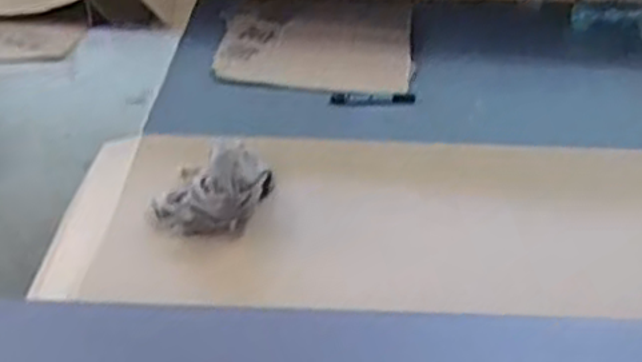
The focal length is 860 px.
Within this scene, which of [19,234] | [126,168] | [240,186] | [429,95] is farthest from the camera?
[19,234]

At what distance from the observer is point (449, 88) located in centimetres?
135.0

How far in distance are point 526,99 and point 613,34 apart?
1.124ft

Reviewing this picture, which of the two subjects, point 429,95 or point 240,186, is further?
point 429,95

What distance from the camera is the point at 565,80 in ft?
4.307

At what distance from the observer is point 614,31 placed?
1.548 metres

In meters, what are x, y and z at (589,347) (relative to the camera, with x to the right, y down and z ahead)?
(0.331, 0.206, 1.057)

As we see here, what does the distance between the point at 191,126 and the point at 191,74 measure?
5.60 inches

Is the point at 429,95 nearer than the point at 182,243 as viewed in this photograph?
No

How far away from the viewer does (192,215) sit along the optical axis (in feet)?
3.508

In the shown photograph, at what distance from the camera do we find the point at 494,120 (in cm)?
133.7

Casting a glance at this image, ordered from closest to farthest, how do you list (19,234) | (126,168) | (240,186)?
(240,186) < (126,168) < (19,234)

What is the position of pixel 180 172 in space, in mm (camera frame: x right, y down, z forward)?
(-187, -11, 1157)

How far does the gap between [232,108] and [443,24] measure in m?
0.435

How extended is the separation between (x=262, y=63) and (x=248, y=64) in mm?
32

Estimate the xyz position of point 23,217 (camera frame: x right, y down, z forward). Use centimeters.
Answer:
(-82.6, 10.0, 240.2)

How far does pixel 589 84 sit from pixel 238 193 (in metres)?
0.591

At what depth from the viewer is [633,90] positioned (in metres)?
1.334

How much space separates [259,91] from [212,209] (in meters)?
0.363

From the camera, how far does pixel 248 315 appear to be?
3.495ft

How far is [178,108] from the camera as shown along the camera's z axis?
136.3 centimetres

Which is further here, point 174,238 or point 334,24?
point 334,24

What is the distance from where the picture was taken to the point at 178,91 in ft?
4.594
